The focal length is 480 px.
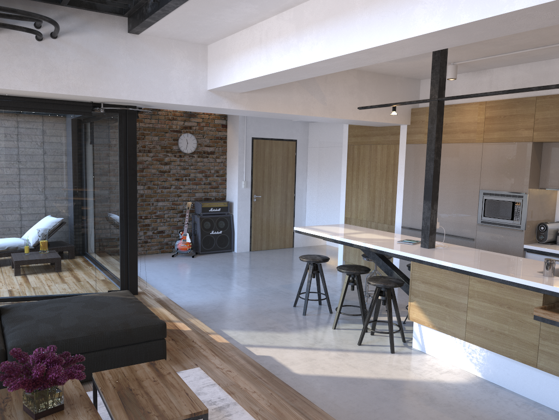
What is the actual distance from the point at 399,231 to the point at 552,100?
2.59 m

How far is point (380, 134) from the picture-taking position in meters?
7.14

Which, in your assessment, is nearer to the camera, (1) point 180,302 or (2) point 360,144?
(1) point 180,302

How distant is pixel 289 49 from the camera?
372 cm

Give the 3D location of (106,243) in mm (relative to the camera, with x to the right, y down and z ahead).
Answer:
(-1874, 277, 5234)

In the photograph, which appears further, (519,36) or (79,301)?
(519,36)

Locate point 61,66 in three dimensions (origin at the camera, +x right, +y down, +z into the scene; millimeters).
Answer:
(-1912, -1325, 4254)

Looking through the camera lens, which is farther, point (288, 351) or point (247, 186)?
point (247, 186)

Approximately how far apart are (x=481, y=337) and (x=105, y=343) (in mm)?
2841

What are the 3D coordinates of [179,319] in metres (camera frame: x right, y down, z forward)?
(-1.00, 1.03, 4.88)

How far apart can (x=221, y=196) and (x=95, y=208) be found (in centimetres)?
414

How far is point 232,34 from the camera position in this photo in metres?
4.48

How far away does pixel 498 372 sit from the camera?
3826 millimetres

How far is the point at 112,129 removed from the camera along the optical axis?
16.8 feet

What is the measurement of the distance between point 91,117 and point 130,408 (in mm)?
3618

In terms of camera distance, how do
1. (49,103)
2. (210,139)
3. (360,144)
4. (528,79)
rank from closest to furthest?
(49,103), (528,79), (360,144), (210,139)

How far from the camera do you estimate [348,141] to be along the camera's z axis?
7.74 metres

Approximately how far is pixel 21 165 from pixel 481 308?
454cm

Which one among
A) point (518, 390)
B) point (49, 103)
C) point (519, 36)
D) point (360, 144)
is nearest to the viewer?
point (518, 390)

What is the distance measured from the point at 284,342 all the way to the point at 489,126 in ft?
11.3

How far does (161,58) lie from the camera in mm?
4717

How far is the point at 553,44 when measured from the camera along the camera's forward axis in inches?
178

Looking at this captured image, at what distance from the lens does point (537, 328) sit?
3463 mm
